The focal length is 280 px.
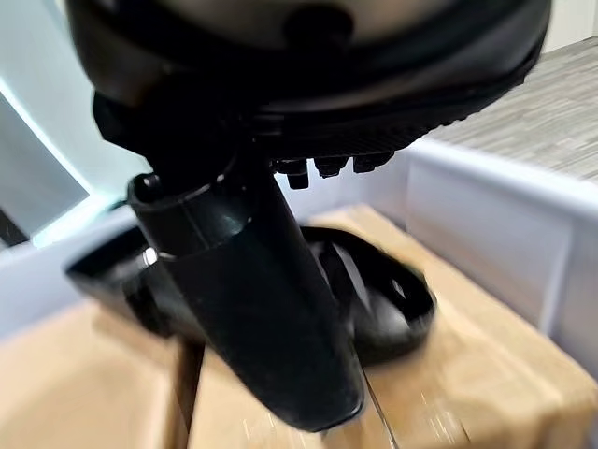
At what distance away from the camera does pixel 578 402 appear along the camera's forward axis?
0.364ft

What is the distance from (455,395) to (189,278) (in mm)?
129

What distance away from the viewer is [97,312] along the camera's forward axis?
0.877 ft

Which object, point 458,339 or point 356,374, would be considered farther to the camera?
point 458,339

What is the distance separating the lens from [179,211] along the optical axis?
5.7cm

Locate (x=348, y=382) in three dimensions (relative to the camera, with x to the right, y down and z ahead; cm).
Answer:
(1.6, 4.7, 8.8)

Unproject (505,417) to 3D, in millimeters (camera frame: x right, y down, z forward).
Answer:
(84, 75, 112)

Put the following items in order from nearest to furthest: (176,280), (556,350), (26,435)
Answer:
(176,280) < (556,350) < (26,435)

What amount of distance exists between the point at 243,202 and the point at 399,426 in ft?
0.409

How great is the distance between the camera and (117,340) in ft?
0.742

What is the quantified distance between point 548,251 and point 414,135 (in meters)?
0.116

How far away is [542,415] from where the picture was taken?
0.110 metres

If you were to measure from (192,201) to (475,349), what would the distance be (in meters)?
0.153

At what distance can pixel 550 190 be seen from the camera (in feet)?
0.404

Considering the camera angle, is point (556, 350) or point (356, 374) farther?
point (556, 350)

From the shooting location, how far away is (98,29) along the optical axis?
4.4cm

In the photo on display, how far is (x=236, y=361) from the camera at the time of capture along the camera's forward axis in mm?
75

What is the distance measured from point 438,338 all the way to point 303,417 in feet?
0.325

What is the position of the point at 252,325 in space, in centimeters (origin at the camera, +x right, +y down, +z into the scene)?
(-1.1, 2.3, 6.9)

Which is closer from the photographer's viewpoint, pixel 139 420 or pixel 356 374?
pixel 356 374

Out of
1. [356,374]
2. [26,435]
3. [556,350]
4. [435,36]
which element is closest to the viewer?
[435,36]

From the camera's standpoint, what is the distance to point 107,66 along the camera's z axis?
4.8 centimetres
